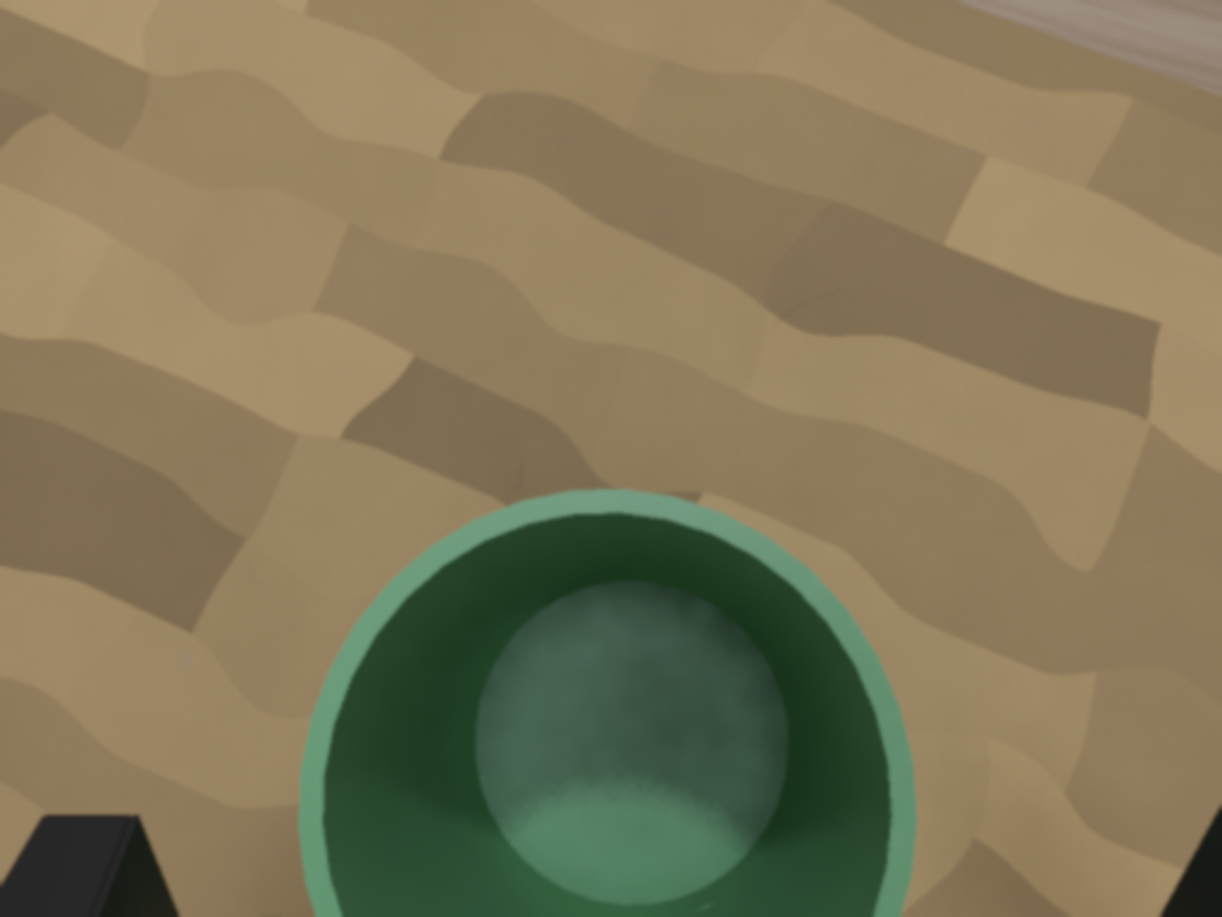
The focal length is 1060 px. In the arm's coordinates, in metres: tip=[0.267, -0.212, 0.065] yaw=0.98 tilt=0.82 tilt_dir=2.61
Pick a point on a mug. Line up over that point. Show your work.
Mug: at (607, 729)
Where the gripper would land if it went straight down: (672, 766)
Offset right in the picture: about -0.015 m
Offset up in the picture: about 0.008 m
Picture right, in the arm's axes = (cos(yaw), sin(yaw)) = (cos(0.98), sin(0.98)) = (0.557, 0.830)
Picture up, in the arm's axes = (-sin(yaw), cos(yaw)) = (-0.830, 0.557)
Move = offset right * picture right + offset up * picture up = -0.015 * (0.557, 0.830) + 0.008 * (-0.830, 0.557) = (-0.015, -0.008) m
Target = tip + move = (0.267, -0.212) + (-0.015, -0.008) = (0.252, -0.220) m
Distance to move = sqrt((-0.015)^2 + (-0.008)^2) = 0.017 m
Lined up before the move (within 0.02 m)? 0.017 < 0.02, so yes
